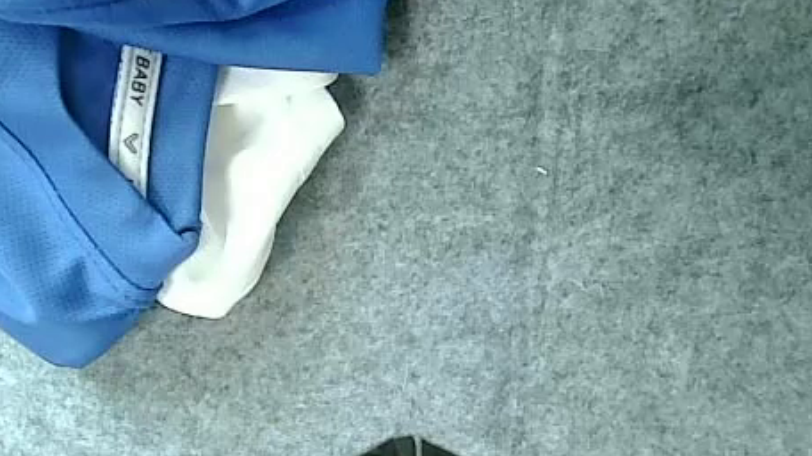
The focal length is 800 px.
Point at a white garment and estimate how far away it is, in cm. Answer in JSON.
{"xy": [275, 120], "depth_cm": 23.0}
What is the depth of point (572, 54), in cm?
23.2
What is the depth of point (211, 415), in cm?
27.2
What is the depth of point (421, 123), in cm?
24.3
